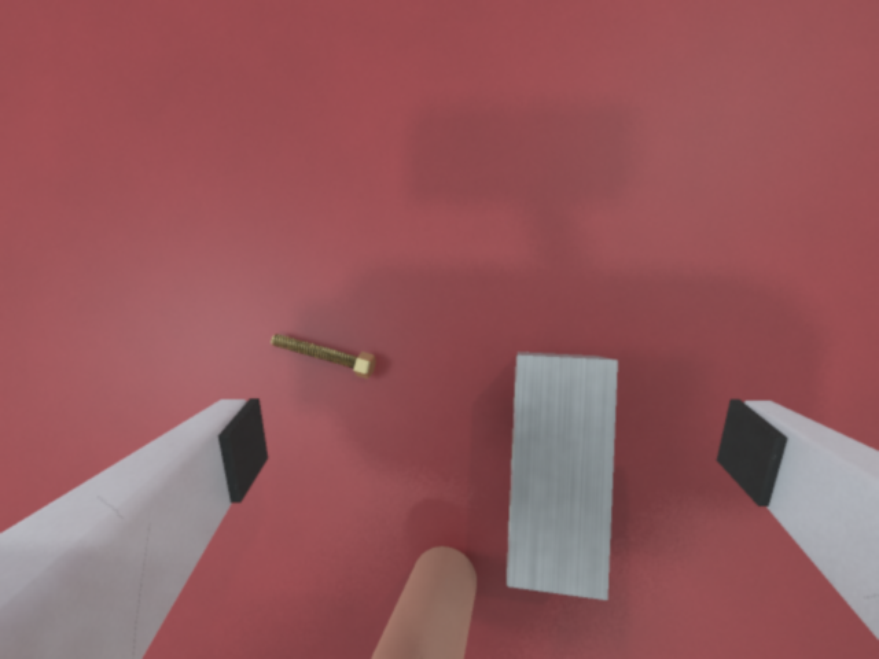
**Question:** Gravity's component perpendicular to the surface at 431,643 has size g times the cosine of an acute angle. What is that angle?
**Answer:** 90 deg

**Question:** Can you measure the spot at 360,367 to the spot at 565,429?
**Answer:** 7 centimetres

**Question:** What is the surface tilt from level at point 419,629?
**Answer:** 90 deg

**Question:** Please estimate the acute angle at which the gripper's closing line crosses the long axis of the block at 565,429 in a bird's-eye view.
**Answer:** 87 deg

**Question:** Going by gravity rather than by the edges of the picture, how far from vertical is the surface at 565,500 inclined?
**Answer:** 90 deg

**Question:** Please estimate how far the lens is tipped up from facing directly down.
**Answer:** 10 deg

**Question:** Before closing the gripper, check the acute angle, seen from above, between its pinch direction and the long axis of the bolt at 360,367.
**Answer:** 15 deg

